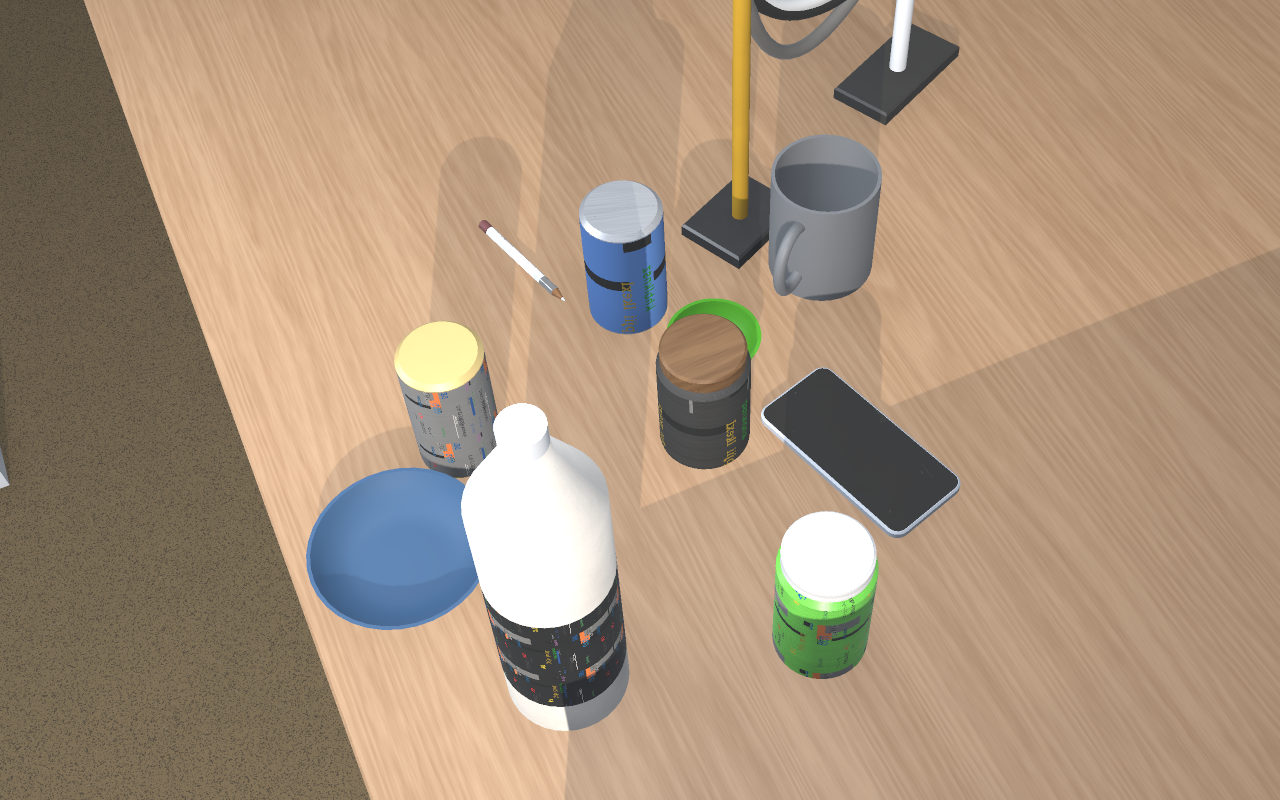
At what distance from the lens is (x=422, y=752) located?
41.99 inches

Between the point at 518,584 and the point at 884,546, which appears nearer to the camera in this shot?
the point at 518,584

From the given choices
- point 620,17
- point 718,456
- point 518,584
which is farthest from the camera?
point 620,17

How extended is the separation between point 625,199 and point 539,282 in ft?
0.467

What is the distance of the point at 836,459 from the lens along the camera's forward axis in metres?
1.183

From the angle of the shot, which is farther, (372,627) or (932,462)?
(932,462)

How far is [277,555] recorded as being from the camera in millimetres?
2119

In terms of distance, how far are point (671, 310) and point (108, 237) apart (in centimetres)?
150.4

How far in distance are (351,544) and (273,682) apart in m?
0.922

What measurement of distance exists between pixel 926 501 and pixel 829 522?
17.1 centimetres

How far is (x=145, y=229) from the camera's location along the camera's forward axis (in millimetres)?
2492

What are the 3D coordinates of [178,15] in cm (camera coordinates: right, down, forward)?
(-46.4, -38.7, 154.1)

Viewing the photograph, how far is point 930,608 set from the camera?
1.113m

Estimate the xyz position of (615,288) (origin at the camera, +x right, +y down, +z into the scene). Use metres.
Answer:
(-0.020, -0.089, 1.223)

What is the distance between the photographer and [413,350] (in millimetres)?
1120

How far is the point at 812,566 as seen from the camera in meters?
0.994

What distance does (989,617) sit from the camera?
110.7 centimetres

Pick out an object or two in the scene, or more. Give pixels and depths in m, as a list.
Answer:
- phone [860, 452]: 1.186 m
- jar [824, 594]: 0.984 m
